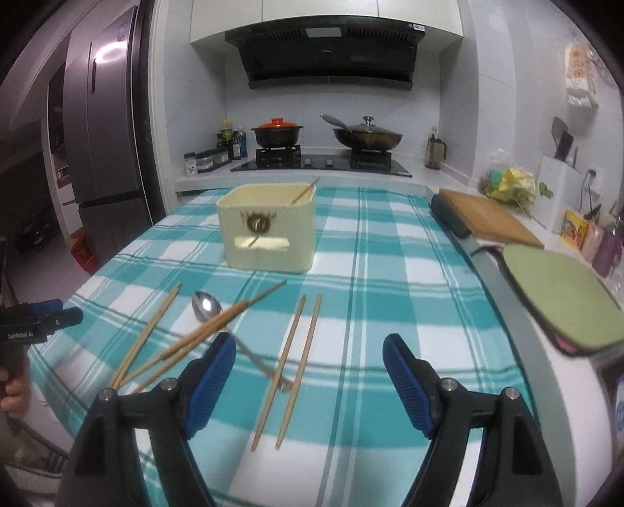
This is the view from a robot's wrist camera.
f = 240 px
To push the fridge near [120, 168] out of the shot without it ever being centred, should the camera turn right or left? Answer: right
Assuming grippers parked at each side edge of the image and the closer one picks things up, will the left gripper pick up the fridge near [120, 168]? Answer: yes
